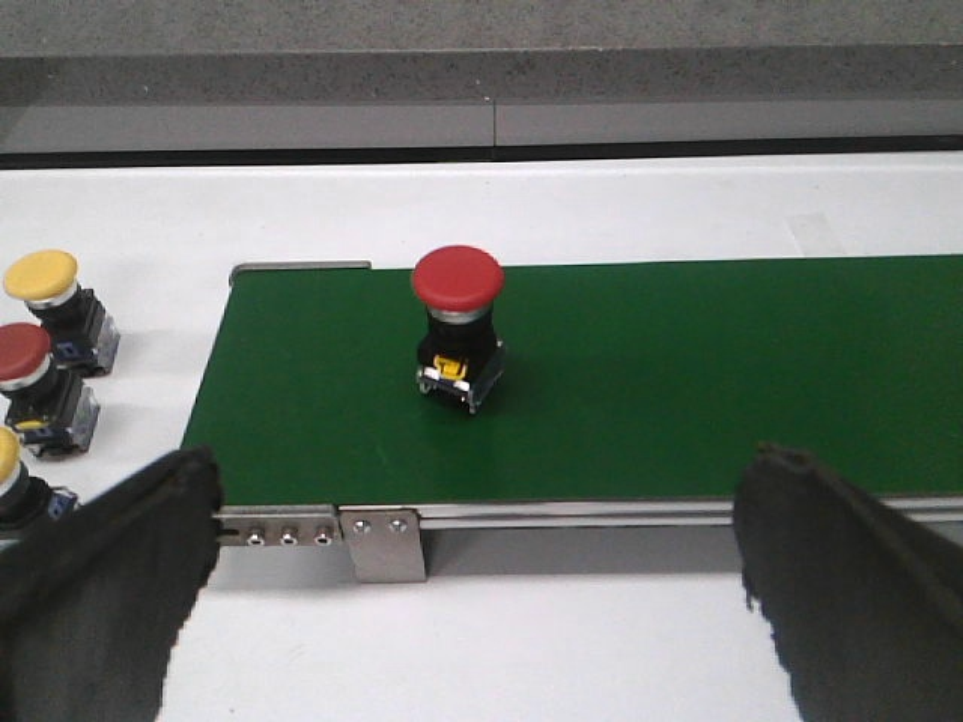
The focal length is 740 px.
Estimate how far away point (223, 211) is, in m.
0.557
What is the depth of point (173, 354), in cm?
46.6
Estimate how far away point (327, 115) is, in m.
0.566
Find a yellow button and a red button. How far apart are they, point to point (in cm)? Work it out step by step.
Yellow button: at (41, 274), depth ≈ 40.6 cm
Red button: at (459, 279), depth ≈ 32.0 cm
Offset in the image plane ≈ 22.9 cm
Depth offset = 40.6 − 32.0 = 8.6 cm
Distance = √(offset in the image plane² + depth offset²) = √(22.9² + 8.6²) = 24.5 cm
